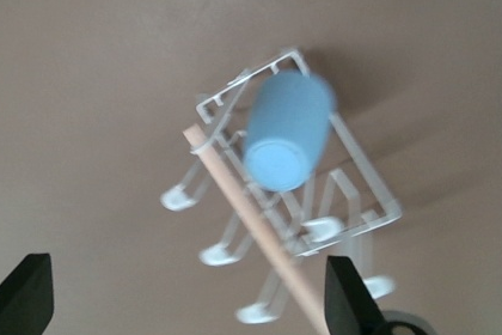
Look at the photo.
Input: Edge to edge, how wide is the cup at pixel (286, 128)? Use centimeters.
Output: 6.7 centimeters
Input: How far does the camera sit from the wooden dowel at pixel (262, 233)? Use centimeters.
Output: 37.9 centimeters
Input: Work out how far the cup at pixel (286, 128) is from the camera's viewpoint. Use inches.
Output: 14.5 inches
